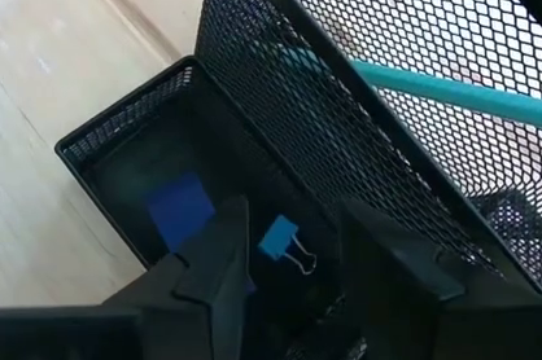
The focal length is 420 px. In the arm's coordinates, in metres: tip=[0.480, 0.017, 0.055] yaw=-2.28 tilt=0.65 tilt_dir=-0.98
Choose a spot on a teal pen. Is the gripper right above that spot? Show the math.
Teal pen: at (498, 105)
Where the gripper would land: (261, 228)
Offset right in the image: about 0.047 m
Offset up in the image: about 0.028 m
Image right, in the arm's axes = (cos(yaw), sin(yaw)) = (cos(-2.28), sin(-2.28)) = (-0.651, -0.759)
Image up, in the arm's axes = (-sin(yaw), cos(yaw)) = (0.759, -0.651)
Move = offset right * image right + offset up * image up = 0.047 * (-0.651, -0.759) + 0.028 * (0.759, -0.651) = (-0.009, -0.054) m
Goal = tip + move = (0.480, 0.017) + (-0.009, -0.054) = (0.471, -0.037) m
Distance to move = sqrt((-0.009)^2 + (-0.054)^2) = 0.055 m
Lined up (within 0.02 m)? 0.055 >= 0.02, so no
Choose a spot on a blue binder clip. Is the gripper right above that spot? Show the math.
Blue binder clip: at (284, 242)
Where the gripper would land: (261, 228)
Offset right in the image: about 0.008 m
Offset up in the image: about -0.005 m
Image right, in the arm's axes = (cos(yaw), sin(yaw)) = (cos(-2.28), sin(-2.28)) = (-0.651, -0.759)
Image up, in the arm's axes = (-sin(yaw), cos(yaw)) = (0.759, -0.651)
Move = offset right * image right + offset up * image up = 0.008 * (-0.651, -0.759) + (-0.005) * (0.759, -0.651) = (-0.009, -0.003) m
Goal = tip + move = (0.480, 0.017) + (-0.009, -0.003) = (0.471, 0.014) m
Distance to move = sqrt((-0.009)^2 + (-0.003)^2) = 0.009 m
Lined up (within 0.02 m)? 0.009 < 0.02, so yes
